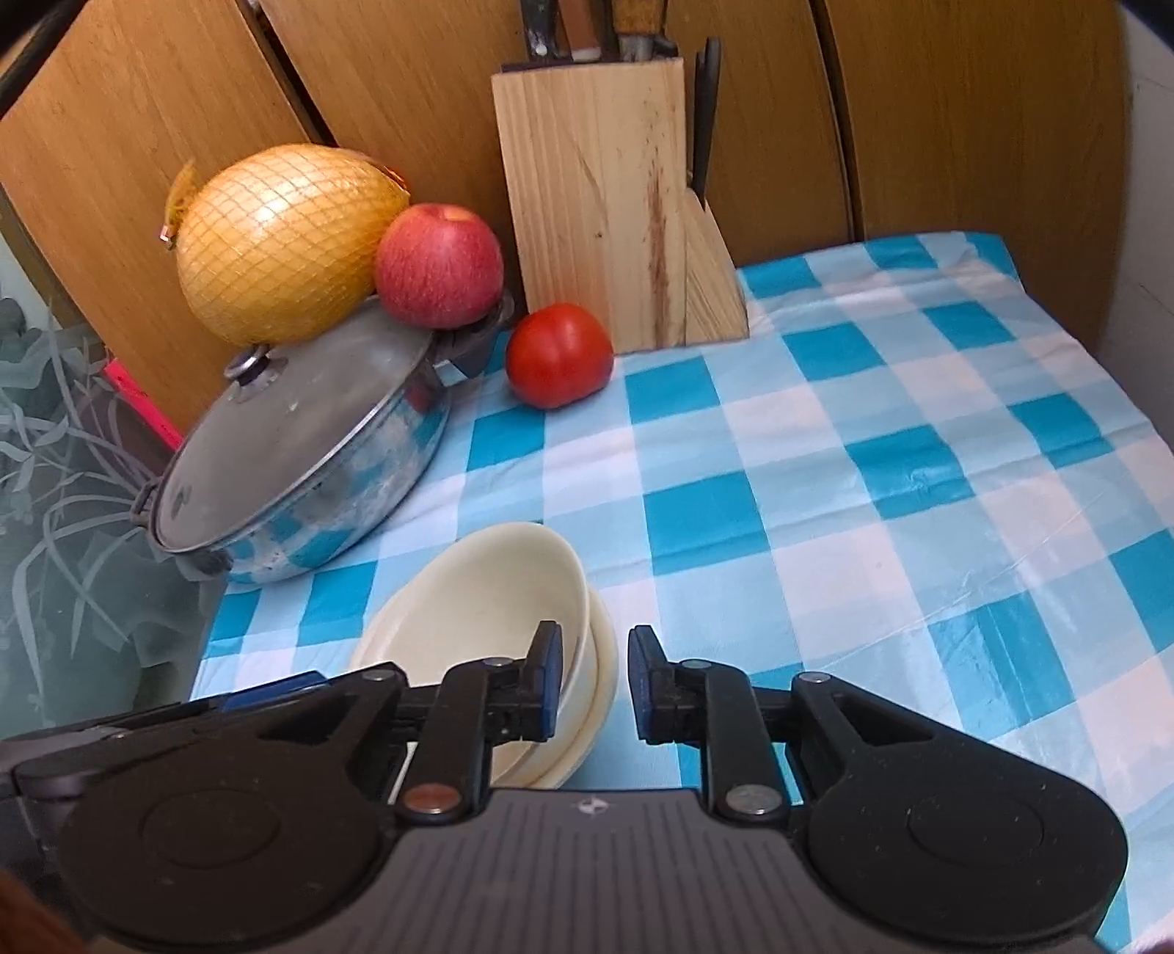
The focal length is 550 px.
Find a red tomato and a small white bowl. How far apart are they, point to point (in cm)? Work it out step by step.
Red tomato: at (560, 356), depth ≈ 32.7 cm
Small white bowl: at (478, 601), depth ≈ 18.8 cm
Difference in the image plane ≈ 12.8 cm
Depth difference = 32.7 - 18.8 = 13.9 cm
Total distance = sqrt(difference in the image plane^2 + depth difference^2) = sqrt(12.8^2 + 13.9^2) = 18.9 cm
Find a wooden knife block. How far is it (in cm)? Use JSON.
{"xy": [613, 233], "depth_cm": 31.2}
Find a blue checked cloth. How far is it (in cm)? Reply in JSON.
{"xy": [902, 492], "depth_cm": 23.8}
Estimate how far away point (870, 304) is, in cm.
34.1
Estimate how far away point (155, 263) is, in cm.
36.5
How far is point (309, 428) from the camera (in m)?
0.278
